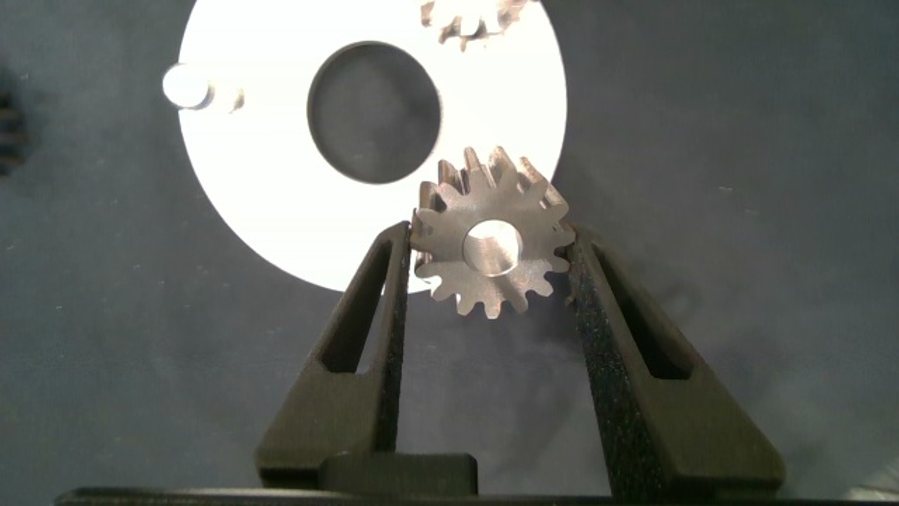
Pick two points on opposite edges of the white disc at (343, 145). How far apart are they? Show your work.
True size ≈ 13.5 cm
Endpoints: (186, 145), (561, 145)
Size in the image = 561 - 186 = 375 px
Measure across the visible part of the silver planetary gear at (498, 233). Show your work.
True size ≈ 3.7 cm
Endpoints: (414, 216), (560, 247)
Size in the image = sqrt((560 - 414)^2 + (247 - 216)^2) = 149 px
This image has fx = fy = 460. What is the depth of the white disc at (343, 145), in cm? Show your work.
Distance from the camera = focal length * true size / size in the image = 460 * 13.5 / 375 = 16.6 cm
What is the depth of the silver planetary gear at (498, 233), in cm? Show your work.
Distance from the camera = focal length * true size / size in the image = 460 * 3.7 / 149 = 11.4 cm
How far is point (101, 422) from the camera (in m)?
0.195
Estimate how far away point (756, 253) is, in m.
0.194
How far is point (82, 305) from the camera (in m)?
0.182
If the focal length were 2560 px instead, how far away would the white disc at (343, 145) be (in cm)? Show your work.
Distance from the camera = focal length * true size / size in the image = 2560 * 13.5 / 375 = 92.2 cm
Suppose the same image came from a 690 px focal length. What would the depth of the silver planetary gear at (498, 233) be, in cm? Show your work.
Distance from the camera = focal length * true size / size in the image = 690 * 3.7 / 149 = 17.1 cm
